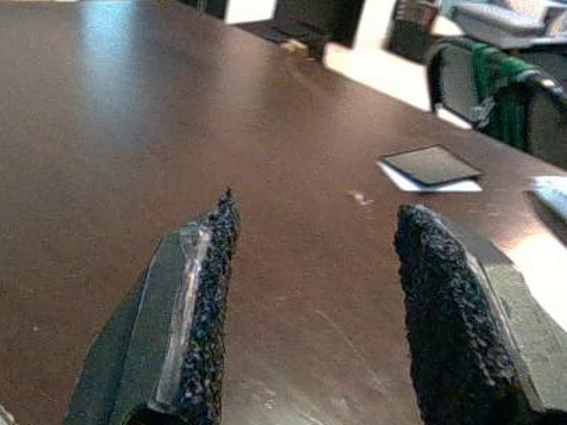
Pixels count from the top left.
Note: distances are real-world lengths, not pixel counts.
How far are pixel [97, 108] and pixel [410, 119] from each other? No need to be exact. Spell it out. thirty-six centimetres
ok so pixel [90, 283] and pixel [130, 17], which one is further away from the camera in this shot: pixel [130, 17]
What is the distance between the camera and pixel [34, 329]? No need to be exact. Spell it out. twenty-six centimetres
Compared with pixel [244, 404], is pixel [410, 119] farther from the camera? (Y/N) Y
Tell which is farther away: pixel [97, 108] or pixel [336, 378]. pixel [97, 108]
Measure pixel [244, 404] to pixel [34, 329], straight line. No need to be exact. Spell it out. ten centimetres
